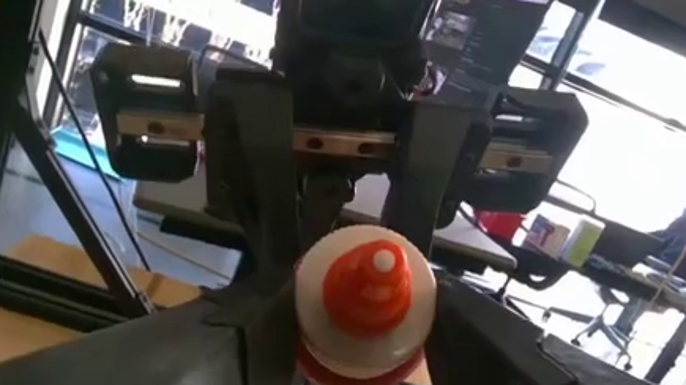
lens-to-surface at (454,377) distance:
84 mm
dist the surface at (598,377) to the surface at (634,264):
2979 mm
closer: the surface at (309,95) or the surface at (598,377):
the surface at (598,377)
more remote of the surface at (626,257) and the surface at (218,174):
the surface at (626,257)
